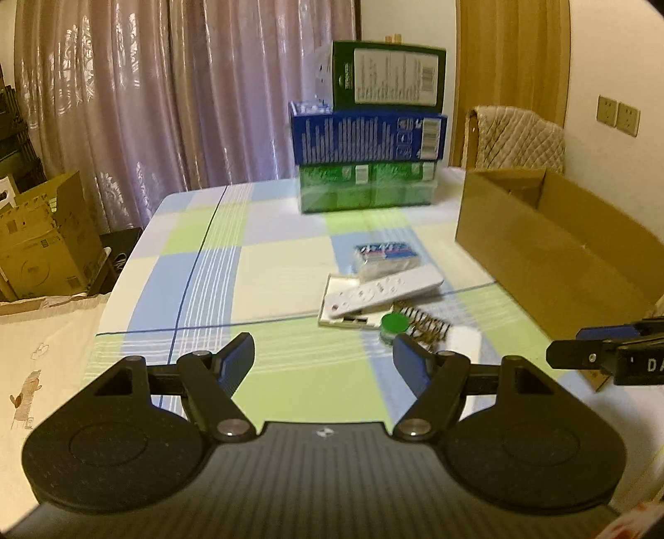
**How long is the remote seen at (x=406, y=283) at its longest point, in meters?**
around 0.149 meters

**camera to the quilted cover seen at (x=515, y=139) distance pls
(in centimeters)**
around 70.4 centimeters

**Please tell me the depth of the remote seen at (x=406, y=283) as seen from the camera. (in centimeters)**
around 36.4 centimeters

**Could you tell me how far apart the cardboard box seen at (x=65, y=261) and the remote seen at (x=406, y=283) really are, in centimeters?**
around 107.5 centimeters

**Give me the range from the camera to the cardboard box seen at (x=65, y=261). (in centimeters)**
around 78.7 centimeters

